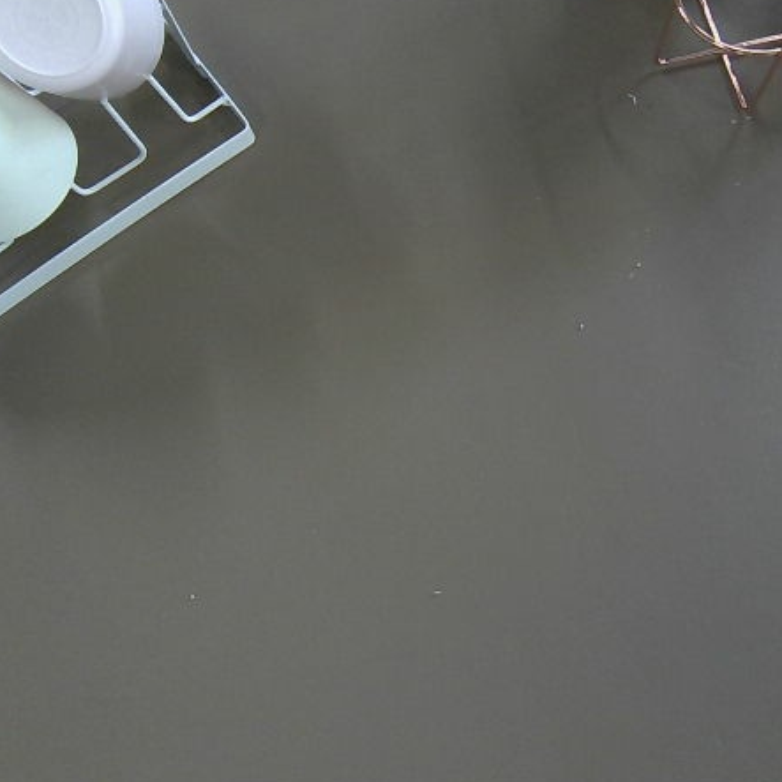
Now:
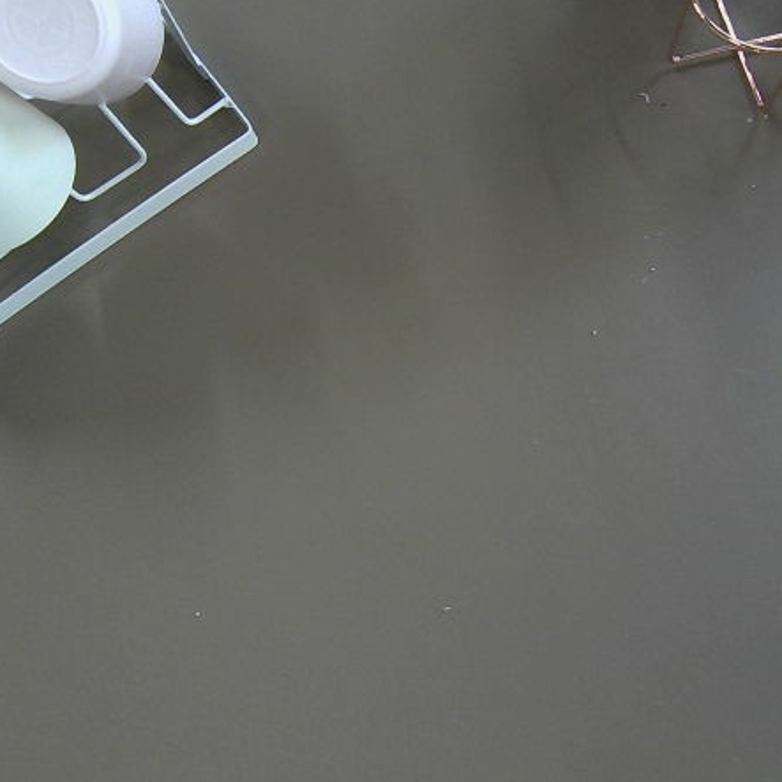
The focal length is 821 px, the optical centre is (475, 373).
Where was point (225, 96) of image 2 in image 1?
[223, 94]
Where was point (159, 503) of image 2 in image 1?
[156, 490]
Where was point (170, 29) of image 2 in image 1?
[170, 28]
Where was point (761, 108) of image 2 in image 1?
[745, 110]
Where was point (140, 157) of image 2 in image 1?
[140, 153]
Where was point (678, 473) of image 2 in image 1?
[663, 463]
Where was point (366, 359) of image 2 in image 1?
[359, 350]
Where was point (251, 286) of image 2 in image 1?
[247, 279]
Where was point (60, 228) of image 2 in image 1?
[61, 221]
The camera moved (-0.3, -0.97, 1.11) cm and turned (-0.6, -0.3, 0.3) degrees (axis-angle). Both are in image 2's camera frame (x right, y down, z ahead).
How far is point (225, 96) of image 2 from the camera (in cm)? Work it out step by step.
Same point in image 1: (223, 94)
Lens distortion: small
Without the rotation = (223, 94) rotated by (0.6, 0.3, -0.3) degrees = (225, 86)
Shift in y = 86 - 96 = -10 px
Pixels from centre = 86 - 373 = -287 px
Depth = (focal length * move down - pixels from centre * move ahead) / shift = (821 * (-0.97) - (-287) * 1.11) / (-10) = (-796.37 - (-318.57)) / (-10) = -477.8 / (-10) = 47.8 cm
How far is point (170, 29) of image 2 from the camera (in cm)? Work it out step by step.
Same point in image 1: (170, 28)
Lens distortion: small
Without the rotation = (170, 28) rotated by (0.6, 0.3, -0.3) degrees = (172, 20)
Shift in y = 20 - 29 = -9 px, too small to triangulate
Depth by eye ≈ 49.1 cm
